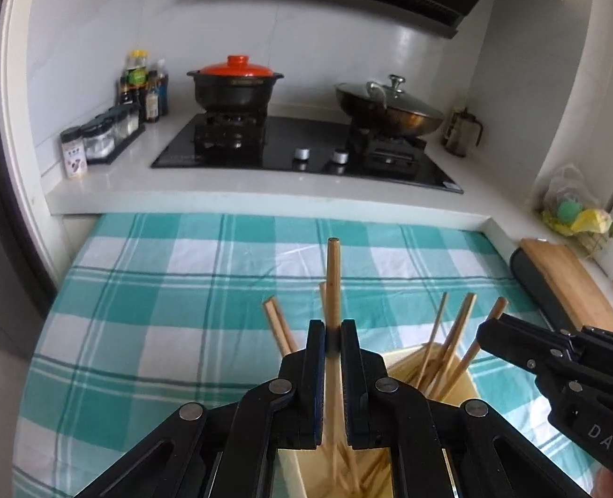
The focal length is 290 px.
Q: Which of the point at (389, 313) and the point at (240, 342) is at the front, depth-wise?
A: the point at (240, 342)
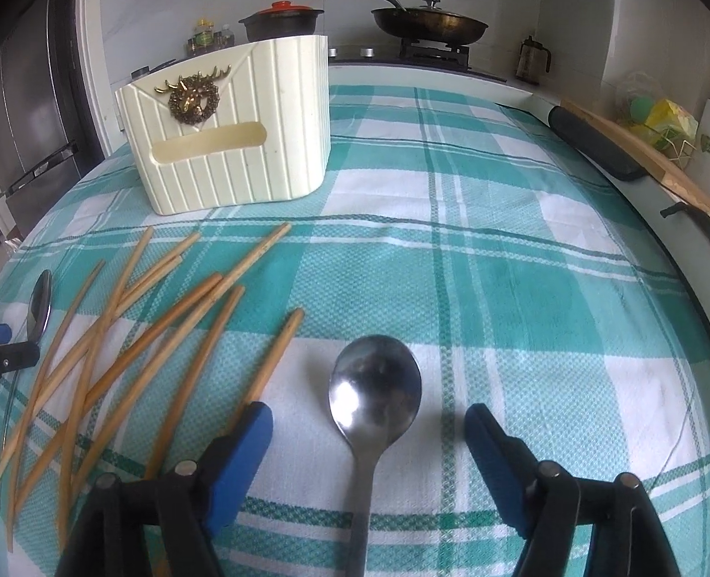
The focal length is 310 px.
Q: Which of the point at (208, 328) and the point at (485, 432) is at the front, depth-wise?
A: the point at (485, 432)
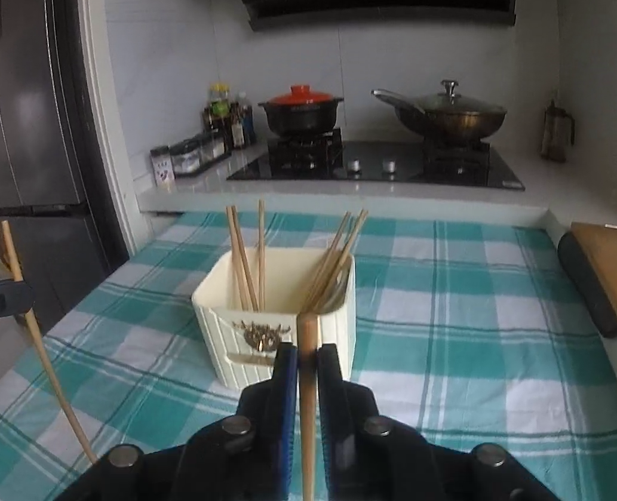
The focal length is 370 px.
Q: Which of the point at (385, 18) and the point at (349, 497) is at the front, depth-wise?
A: the point at (349, 497)
